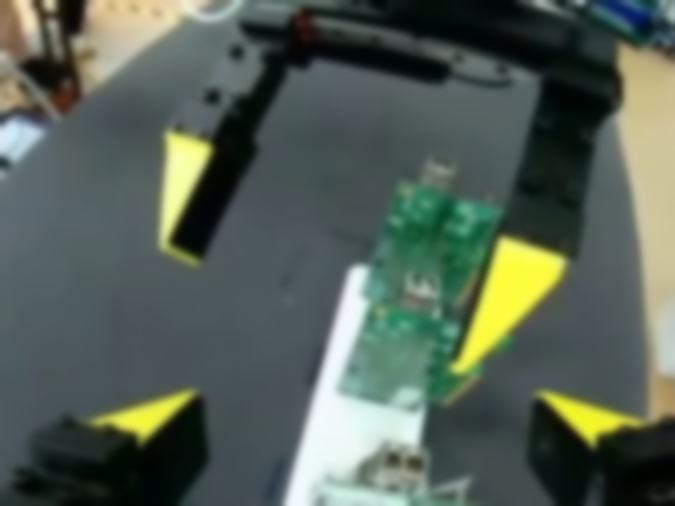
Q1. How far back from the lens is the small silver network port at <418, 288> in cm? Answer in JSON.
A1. {"answer_cm": 18.3}

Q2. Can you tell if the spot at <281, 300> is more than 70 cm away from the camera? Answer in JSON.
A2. {"answer": false}

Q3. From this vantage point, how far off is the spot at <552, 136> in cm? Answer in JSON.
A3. {"answer_cm": 11.1}

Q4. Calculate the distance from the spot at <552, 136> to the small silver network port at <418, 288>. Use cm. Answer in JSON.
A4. {"answer_cm": 9.0}

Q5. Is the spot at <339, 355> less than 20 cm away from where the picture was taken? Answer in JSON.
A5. {"answer": false}

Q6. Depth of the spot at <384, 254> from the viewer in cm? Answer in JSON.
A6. {"answer_cm": 27.6}

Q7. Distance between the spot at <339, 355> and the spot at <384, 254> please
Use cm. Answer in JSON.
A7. {"answer_cm": 9.5}

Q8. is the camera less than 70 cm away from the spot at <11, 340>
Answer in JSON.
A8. {"answer": true}

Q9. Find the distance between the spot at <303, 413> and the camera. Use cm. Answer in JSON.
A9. {"answer_cm": 29.9}

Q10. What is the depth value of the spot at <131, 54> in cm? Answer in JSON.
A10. {"answer_cm": 179.1}

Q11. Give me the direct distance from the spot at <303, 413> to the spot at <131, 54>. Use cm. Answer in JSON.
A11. {"answer_cm": 204.5}

